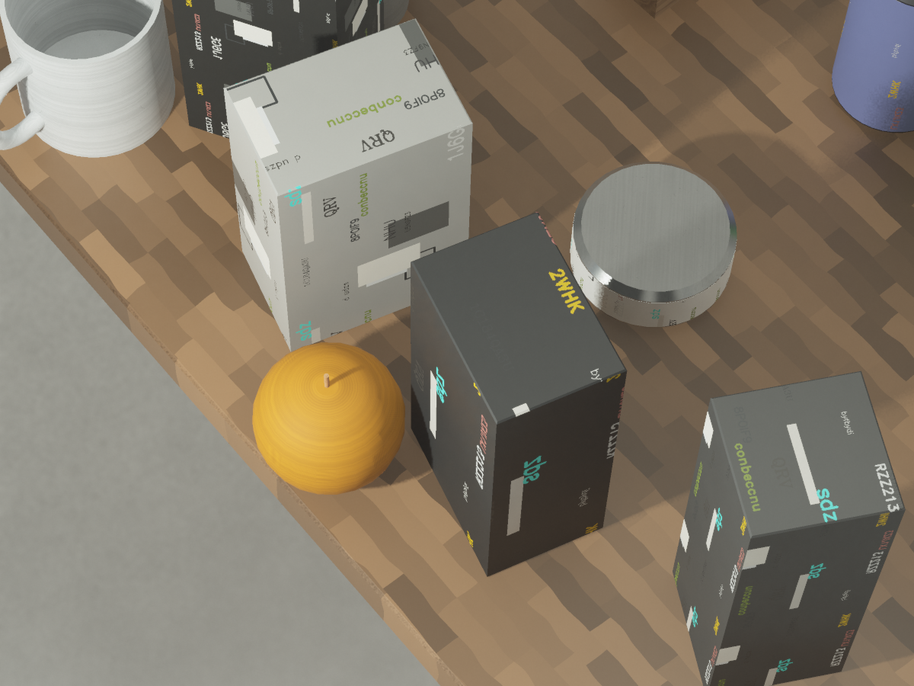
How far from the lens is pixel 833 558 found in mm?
1122

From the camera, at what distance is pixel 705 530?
1.176m

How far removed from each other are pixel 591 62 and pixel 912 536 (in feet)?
1.061

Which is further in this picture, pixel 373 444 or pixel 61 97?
pixel 61 97

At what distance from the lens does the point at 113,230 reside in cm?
136.8

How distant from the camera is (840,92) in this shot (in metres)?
1.402

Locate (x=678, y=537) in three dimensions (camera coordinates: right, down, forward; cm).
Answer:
(11.0, 9.7, 128.8)

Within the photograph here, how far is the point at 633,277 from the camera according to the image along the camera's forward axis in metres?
1.319

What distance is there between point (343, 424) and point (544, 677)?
156 millimetres

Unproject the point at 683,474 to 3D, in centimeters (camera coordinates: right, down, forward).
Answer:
(11.4, 6.6, 130.5)

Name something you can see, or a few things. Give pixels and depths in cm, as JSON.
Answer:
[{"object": "can", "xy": [653, 244], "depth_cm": 132.8}]

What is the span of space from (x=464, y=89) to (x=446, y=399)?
0.872 ft

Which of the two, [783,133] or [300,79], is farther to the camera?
[783,133]

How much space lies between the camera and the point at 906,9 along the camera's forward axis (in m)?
1.305

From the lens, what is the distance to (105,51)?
1.418 metres

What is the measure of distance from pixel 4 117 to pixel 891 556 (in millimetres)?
528

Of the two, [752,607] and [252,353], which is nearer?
[752,607]

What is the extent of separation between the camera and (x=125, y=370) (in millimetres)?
2223
